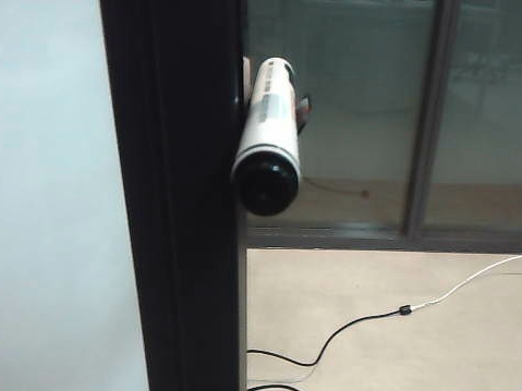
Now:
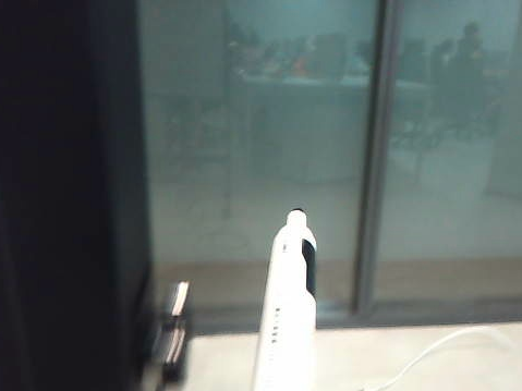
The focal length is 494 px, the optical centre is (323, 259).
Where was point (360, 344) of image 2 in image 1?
[408, 265]
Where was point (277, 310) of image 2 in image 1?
moved
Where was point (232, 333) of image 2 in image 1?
[284, 248]
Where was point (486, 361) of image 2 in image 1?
out of view
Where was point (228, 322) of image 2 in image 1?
[280, 237]
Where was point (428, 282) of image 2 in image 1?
[484, 206]
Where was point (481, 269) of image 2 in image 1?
out of view
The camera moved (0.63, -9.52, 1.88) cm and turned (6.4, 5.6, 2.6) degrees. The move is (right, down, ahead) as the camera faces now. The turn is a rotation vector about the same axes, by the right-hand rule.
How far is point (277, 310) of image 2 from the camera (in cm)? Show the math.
Match in image 1: it moved, so can't triangulate
Depth by eye ≈ 13.3 cm
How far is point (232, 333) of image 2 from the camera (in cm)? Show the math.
Match in image 1: (284, 248)
Lens distortion: small
With the camera's turn undone = (284, 248) rotated by (-6.4, -5.6, -2.6) degrees = (235, 306)
Parallax in y = 306 - 333 = -27 px
Pixels from centre = 306 - 259 = 47 px
Depth = (focal length · move down - pixels from centre · move ahead) / parallax = (494 · (-9.52) - 47 · 1.88) / (-27) = (-4702.88 - 88.36) / (-27) = -4791.24 / (-27) = 177.5 cm
